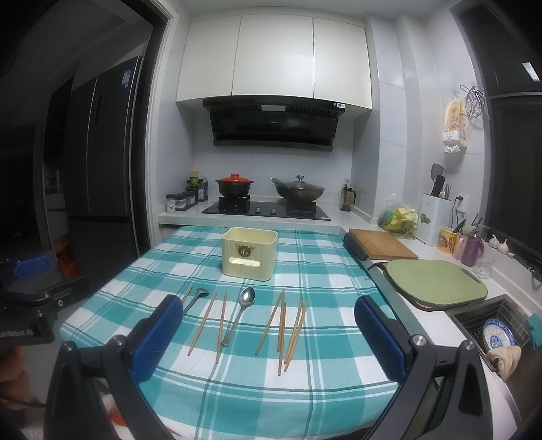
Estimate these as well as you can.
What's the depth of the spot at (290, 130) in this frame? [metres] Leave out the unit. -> 1.32
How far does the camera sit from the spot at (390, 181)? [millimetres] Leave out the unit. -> 1047
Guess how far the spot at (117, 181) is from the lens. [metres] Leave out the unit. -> 0.99
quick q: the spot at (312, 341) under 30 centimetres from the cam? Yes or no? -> no
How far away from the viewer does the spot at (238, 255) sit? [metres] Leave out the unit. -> 0.62
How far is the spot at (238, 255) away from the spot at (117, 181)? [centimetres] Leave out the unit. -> 98
